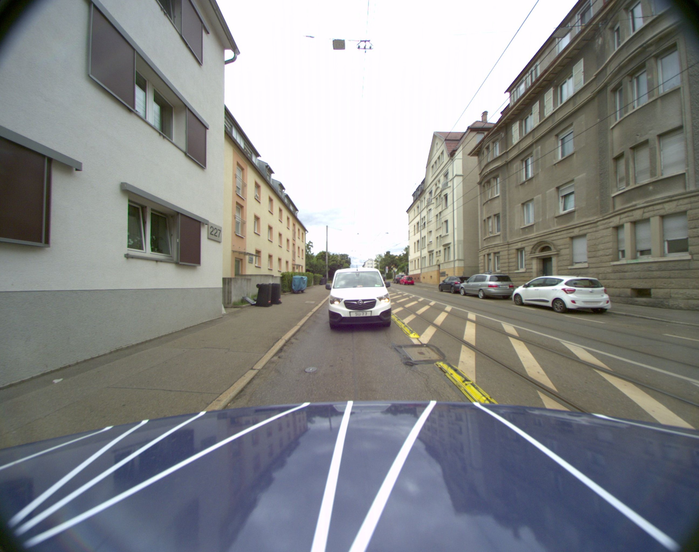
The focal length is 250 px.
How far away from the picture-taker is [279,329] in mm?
7480

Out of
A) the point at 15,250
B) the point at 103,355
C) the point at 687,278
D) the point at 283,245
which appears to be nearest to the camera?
the point at 15,250

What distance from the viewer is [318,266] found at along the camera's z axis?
147 feet

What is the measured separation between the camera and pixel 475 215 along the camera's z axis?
2788 centimetres

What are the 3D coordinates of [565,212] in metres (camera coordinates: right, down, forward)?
(12.41, -3.81, 14.20)

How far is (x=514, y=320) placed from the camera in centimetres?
834

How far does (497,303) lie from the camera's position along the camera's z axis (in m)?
13.0

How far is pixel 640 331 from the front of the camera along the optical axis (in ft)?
22.2

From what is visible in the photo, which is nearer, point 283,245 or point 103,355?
point 103,355

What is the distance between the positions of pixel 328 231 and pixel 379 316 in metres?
41.6

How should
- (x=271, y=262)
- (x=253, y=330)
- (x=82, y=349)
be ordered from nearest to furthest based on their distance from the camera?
(x=82, y=349), (x=253, y=330), (x=271, y=262)

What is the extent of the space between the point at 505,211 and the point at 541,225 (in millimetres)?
3953

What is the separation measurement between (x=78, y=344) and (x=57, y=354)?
291 millimetres

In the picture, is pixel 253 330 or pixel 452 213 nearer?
pixel 253 330

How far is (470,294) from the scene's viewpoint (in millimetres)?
18463

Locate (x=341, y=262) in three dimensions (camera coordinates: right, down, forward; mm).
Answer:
(-1801, -2970, 46309)

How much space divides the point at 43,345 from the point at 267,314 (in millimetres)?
6467

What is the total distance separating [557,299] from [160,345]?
44.0ft

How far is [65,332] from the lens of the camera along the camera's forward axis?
145 inches

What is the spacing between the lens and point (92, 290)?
411cm

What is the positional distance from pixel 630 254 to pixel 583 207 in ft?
12.4

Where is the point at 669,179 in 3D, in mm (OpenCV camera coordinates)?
(12085, -3748, 9306)

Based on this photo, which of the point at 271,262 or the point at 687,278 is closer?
the point at 687,278
